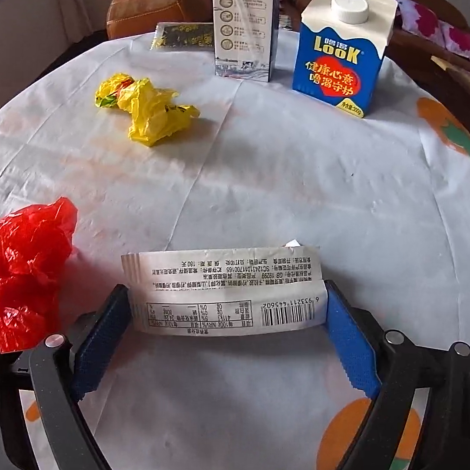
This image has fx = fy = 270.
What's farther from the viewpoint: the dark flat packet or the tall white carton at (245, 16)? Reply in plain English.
Probably the dark flat packet.
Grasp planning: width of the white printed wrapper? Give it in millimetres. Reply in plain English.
It's about 36 mm across.
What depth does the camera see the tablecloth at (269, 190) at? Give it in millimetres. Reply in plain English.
The tablecloth sits about 153 mm away.
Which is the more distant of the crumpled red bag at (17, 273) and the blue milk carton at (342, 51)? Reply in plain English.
The blue milk carton is further.
